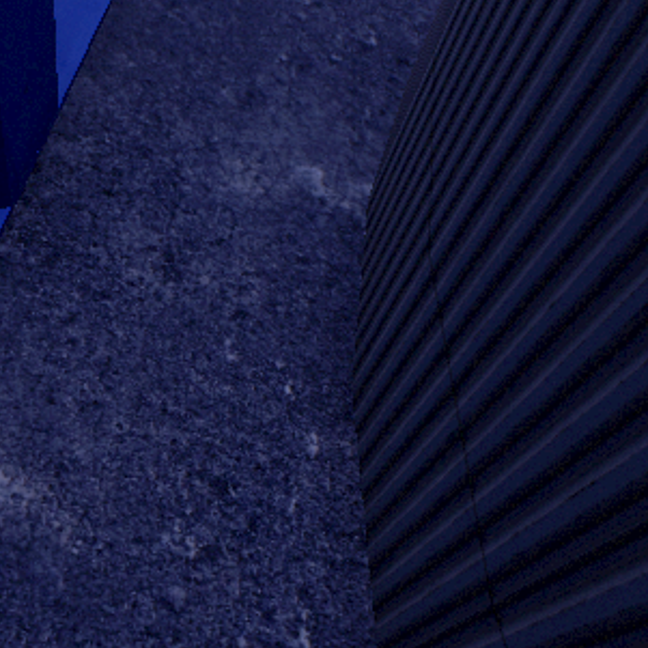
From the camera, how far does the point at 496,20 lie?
3.11m

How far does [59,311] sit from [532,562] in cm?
262

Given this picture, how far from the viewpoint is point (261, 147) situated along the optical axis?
4790 mm

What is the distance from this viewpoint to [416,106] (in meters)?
4.10

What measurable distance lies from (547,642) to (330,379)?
2.03 metres

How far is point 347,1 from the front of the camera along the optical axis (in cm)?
621

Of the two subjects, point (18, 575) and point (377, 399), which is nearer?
point (18, 575)

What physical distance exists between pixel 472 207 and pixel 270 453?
1444 mm

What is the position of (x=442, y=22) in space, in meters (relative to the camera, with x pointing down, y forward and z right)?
(-1.62, 4.36, 0.61)

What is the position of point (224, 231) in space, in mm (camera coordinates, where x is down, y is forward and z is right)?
(-526, 4222, -612)

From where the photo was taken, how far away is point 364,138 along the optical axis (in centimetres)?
515

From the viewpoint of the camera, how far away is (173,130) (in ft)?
15.3

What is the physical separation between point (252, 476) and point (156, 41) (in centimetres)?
342

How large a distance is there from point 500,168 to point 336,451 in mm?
1541

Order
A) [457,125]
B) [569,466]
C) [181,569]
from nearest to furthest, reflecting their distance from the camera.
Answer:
[569,466]
[181,569]
[457,125]

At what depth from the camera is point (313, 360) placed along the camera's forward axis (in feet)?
12.5

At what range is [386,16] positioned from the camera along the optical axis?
6.22 m

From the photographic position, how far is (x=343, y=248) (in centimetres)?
442

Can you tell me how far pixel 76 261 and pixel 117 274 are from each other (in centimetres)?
23

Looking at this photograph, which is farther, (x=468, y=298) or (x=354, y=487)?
(x=354, y=487)

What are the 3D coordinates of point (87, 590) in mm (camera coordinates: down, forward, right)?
(1126, 2668, -1002)

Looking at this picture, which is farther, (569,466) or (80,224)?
(80,224)

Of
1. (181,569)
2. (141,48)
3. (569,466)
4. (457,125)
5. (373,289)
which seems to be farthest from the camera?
(141,48)
